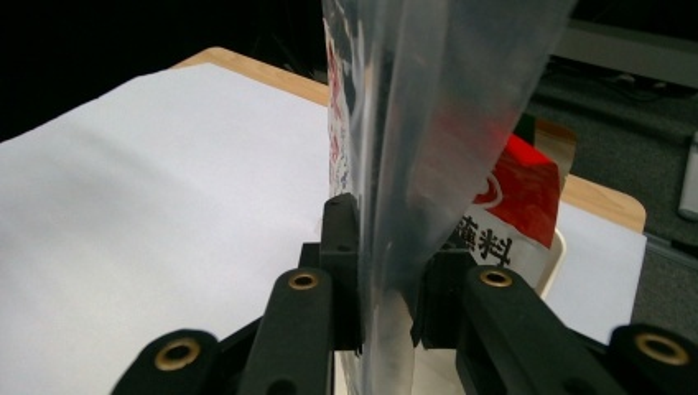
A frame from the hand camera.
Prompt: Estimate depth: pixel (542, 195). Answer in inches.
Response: 7.7in.

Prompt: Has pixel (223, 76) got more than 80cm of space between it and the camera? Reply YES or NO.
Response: NO.

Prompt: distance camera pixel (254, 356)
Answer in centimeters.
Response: 5.2cm.

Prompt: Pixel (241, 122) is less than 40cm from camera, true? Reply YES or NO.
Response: NO.

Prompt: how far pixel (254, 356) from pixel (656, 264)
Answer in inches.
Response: 57.0in.

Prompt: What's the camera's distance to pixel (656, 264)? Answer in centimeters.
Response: 110.9cm.

